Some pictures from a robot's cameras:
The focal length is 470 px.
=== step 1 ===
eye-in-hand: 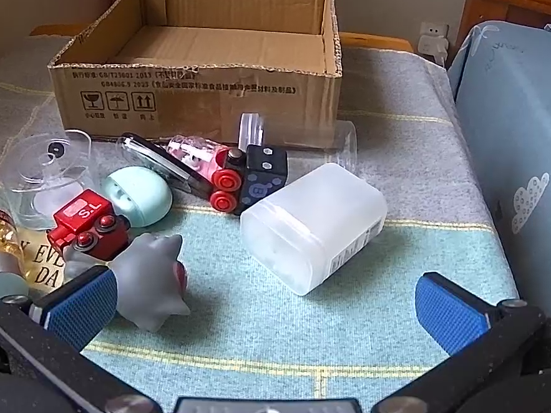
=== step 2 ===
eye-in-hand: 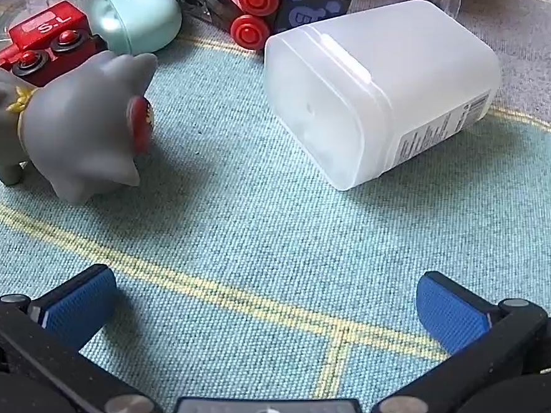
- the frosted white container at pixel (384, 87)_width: 6.3 cm
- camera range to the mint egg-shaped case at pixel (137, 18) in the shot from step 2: 21.5 cm
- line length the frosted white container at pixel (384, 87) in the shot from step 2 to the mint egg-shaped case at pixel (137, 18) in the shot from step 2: 12.9 cm
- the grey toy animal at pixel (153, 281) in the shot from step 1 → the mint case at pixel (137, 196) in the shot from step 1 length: 9.3 cm
